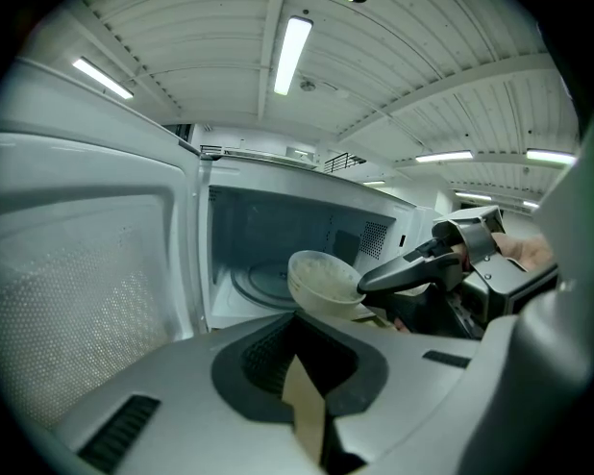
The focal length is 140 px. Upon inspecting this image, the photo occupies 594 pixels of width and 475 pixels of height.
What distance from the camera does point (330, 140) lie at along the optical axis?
3099mm

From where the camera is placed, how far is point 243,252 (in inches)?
15.88

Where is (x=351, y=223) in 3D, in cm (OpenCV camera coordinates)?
(13.4, -3.5, 34.6)

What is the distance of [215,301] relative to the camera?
0.202 meters

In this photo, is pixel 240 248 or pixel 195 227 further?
pixel 240 248

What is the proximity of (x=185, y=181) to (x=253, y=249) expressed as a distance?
32.9 cm

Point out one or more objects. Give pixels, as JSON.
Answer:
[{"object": "glass turntable", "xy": [259, 281]}]

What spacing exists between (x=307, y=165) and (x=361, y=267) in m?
3.055

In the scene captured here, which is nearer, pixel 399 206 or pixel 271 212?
pixel 399 206

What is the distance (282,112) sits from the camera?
246.1 centimetres

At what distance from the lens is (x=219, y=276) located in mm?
249

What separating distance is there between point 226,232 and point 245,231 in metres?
0.076

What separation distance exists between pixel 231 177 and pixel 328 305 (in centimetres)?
16.3

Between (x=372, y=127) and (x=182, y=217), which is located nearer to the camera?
(x=182, y=217)

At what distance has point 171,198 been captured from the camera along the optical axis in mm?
91

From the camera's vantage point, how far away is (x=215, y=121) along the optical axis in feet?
8.019

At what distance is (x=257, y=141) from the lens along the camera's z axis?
14.201 ft

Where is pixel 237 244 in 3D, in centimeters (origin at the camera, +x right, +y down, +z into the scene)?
(-17.1, 2.0, 40.0)
